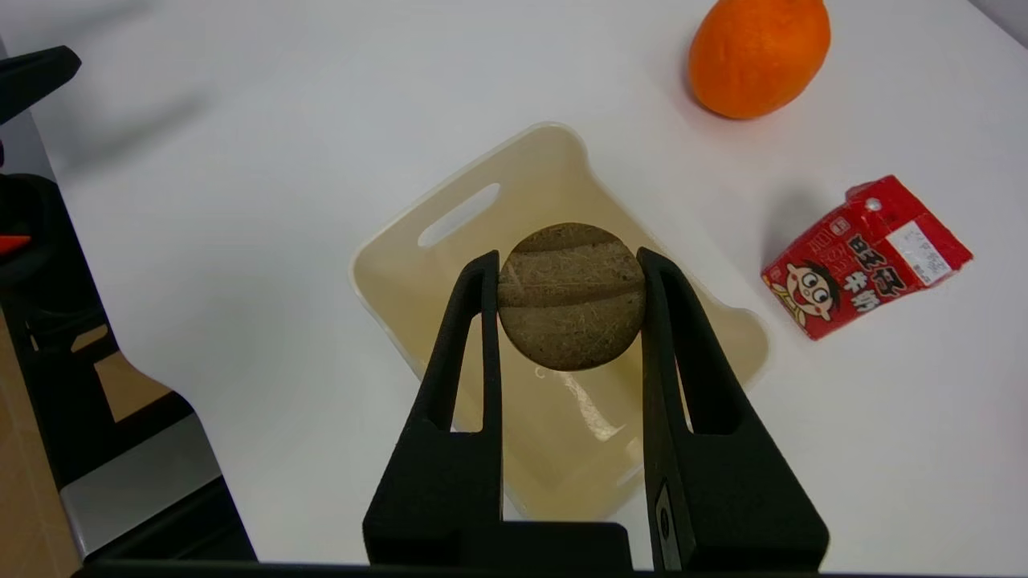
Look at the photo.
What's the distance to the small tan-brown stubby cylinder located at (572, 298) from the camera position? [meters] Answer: The depth is 0.108 meters.
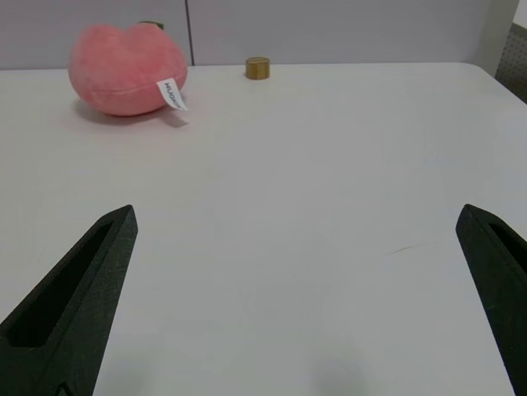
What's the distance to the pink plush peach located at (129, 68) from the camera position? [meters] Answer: The depth is 0.408 meters.
